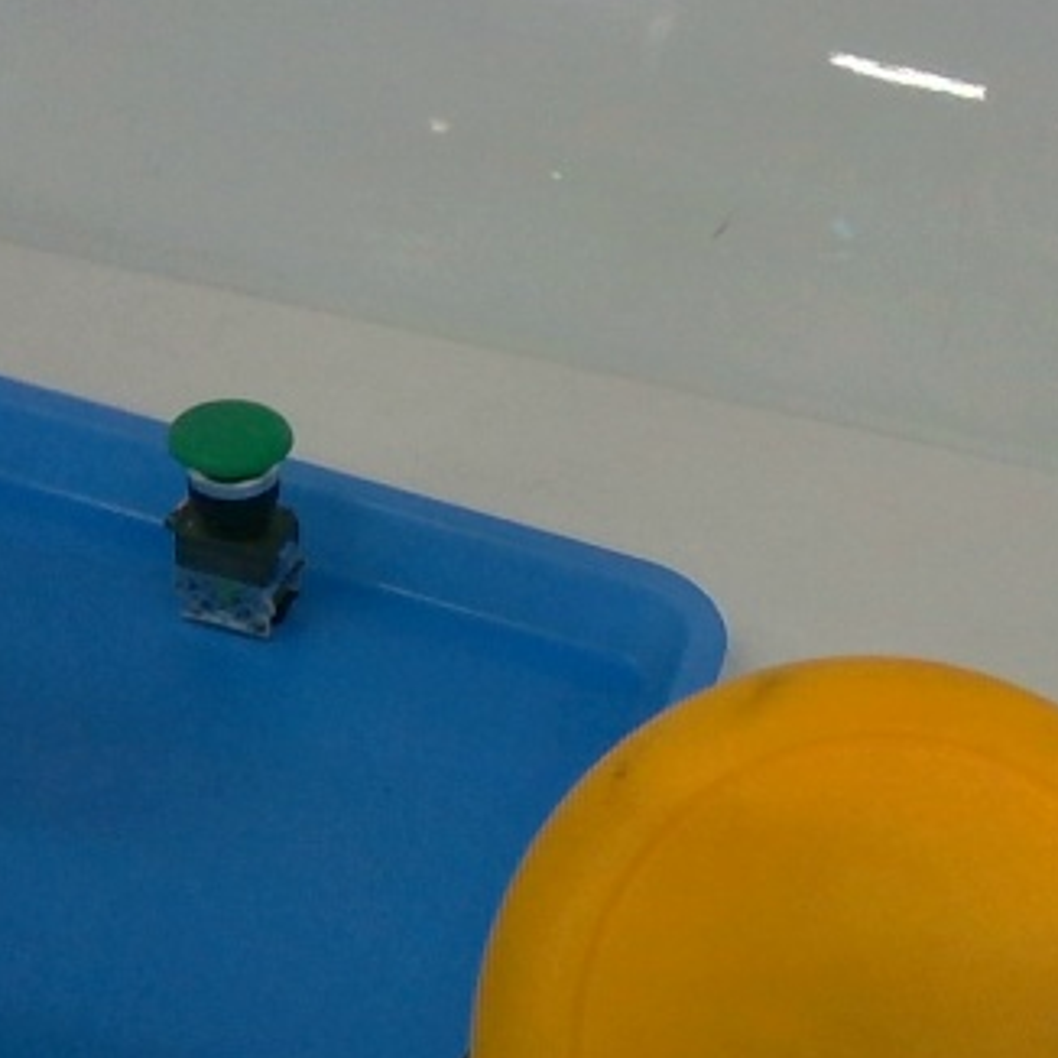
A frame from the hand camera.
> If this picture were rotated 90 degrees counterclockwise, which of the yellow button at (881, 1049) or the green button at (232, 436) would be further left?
The green button.
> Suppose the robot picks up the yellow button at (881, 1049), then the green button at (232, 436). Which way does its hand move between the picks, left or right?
Left.
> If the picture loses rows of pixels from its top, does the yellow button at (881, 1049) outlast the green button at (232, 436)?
Yes.
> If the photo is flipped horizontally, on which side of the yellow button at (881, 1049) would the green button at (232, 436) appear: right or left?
Right.
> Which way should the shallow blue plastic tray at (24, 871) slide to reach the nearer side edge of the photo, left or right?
Left.
